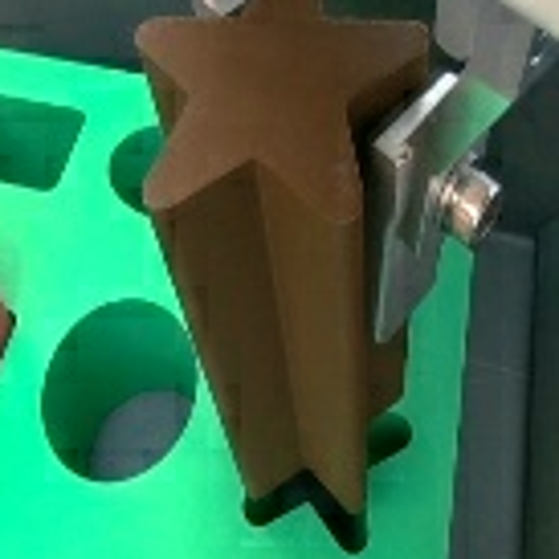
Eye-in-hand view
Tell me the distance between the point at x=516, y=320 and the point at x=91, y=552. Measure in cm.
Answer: About 18.9 cm.
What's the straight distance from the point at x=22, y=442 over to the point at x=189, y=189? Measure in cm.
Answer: About 12.9 cm.
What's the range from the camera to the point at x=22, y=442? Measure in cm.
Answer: About 20.7 cm.
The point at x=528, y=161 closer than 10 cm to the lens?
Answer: No.
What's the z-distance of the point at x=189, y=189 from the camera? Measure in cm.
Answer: About 11.0 cm.
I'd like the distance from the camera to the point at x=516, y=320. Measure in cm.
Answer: About 27.6 cm.
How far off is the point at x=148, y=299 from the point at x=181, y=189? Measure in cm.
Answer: About 12.4 cm.
